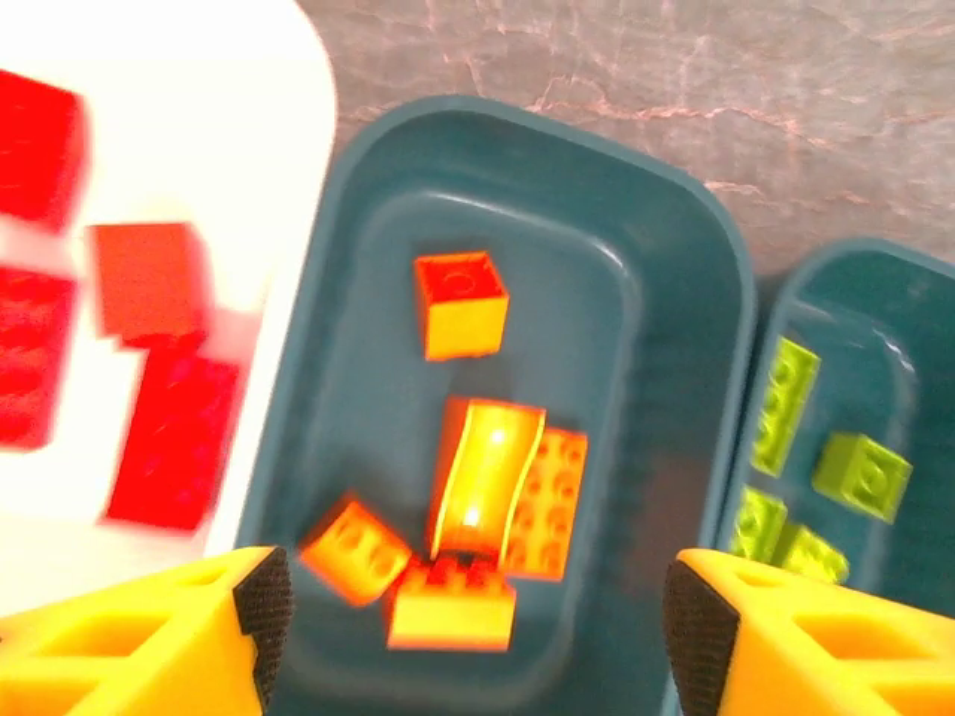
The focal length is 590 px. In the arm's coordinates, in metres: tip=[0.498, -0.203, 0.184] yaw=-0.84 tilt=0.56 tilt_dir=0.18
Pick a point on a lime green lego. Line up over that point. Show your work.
Lime green lego: at (860, 473)
Going straight down, the gripper lands at: (363, 449)
Offset right in the picture ≈ 0.241 m
Offset up in the picture ≈ -0.023 m
Picture right, in the arm's axes = (cos(yaw), sin(yaw)) = (cos(-0.84), sin(-0.84)) = (0.667, -0.745)
Picture up, in the arm's axes = (-sin(yaw), cos(yaw)) = (0.745, 0.667)
Move = offset right × picture right + offset up × picture up = 0.241 × (0.667, -0.745) + (-0.023) × (0.745, 0.667) = (0.144, -0.195) m
Goal = tip + move = (0.498, -0.203) + (0.144, -0.195) = (0.642, -0.398) m
Distance to move = √(0.144² + (-0.195)²) = 0.242 m
Already lined up (within 0.02 m)? 0.242 ≥ 0.02, so no
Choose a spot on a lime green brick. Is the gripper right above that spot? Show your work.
Lime green brick: at (803, 552)
Going straight down, the gripper lands at: (363, 449)
Offset right in the picture ≈ 0.206 m
Offset up in the picture ≈ -0.059 m
Picture right, in the arm's axes = (cos(yaw), sin(yaw)) = (cos(-0.84), sin(-0.84)) = (0.667, -0.745)
Picture up, in the arm's axes = (-sin(yaw), cos(yaw)) = (0.745, 0.667)
Move = offset right × picture right + offset up × picture up = 0.206 × (0.667, -0.745) + (-0.059) × (0.745, 0.667) = (0.093, -0.193) m
Goal = tip + move = (0.498, -0.203) + (0.093, -0.193) = (0.591, -0.396) m
Distance to move = √(0.093² + (-0.193)²) = 0.214 m
Lined up (within 0.02 m)? 0.214 ≥ 0.02, so no
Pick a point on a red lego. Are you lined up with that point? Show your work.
Red lego: at (45, 140)
Going straight down, the gripper lands at: (363, 449)
Offset right in the picture ≈ -0.108 m
Offset up in the picture ≈ 0.113 m
Picture right, in the arm's axes = (cos(yaw), sin(yaw)) = (cos(-0.84), sin(-0.84)) = (0.667, -0.745)
Picture up, in the arm's axes = (-sin(yaw), cos(yaw)) = (0.745, 0.667)
Move = offset right × picture right + offset up × picture up = -0.108 × (0.667, -0.745) + 0.113 × (0.745, 0.667) = (0.012, 0.156) m
Goal = tip + move = (0.498, -0.203) + (0.012, 0.156) = (0.510, -0.047) m
Distance to move = √(0.012² + 0.156²) = 0.156 m
Lined up (within 0.02 m)? 0.156 ≥ 0.02, so no
